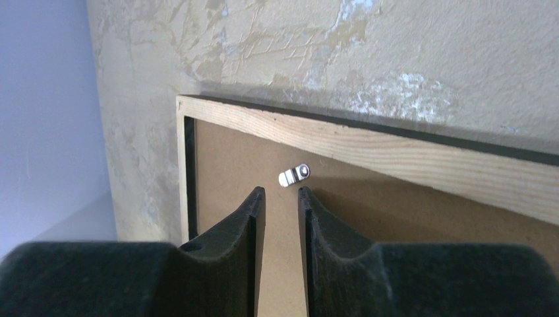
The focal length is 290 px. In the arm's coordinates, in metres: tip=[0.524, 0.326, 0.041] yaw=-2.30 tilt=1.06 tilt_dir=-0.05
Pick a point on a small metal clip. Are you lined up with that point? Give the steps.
Small metal clip: at (294, 175)
Where the gripper would land, going straight down: (309, 186)
Offset right in the picture ~ 0.000 m
Offset up in the picture ~ 0.007 m
Picture right, in the arm's axes = (cos(yaw), sin(yaw)) = (cos(-2.30), sin(-2.30)) = (-0.666, -0.746)
Picture up, in the arm's axes = (-sin(yaw), cos(yaw)) = (0.746, -0.666)
Move = offset right * picture right + offset up * picture up = 0.000 * (-0.666, -0.746) + 0.007 * (0.746, -0.666) = (0.005, -0.005) m
New position = tip + move = (0.524, 0.326) + (0.005, -0.005) = (0.529, 0.321) m
Distance to move = sqrt(0.005**2 + (-0.005)**2) = 0.007 m
Lined up (within 0.02 m)? 0.007 < 0.02, so yes
